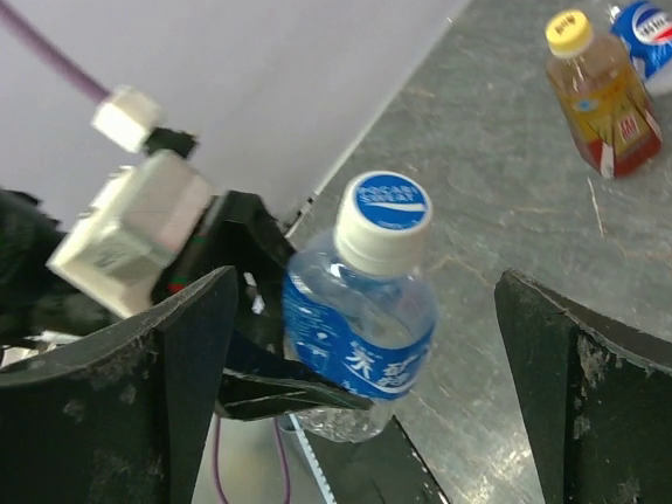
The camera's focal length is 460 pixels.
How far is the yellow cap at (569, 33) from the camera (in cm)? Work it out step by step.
Real size ≈ 3.3 cm
Edges: (561, 13), (577, 53)
Size in pixels = √((577 - 561)² + (53 - 13)²) = 43 px
Depth = focal length × real size / size in pixels = 460 × 3.3 / 43 = 35.3 cm
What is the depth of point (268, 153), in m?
0.755
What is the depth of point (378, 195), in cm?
15.3
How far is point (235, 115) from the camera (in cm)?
69.2
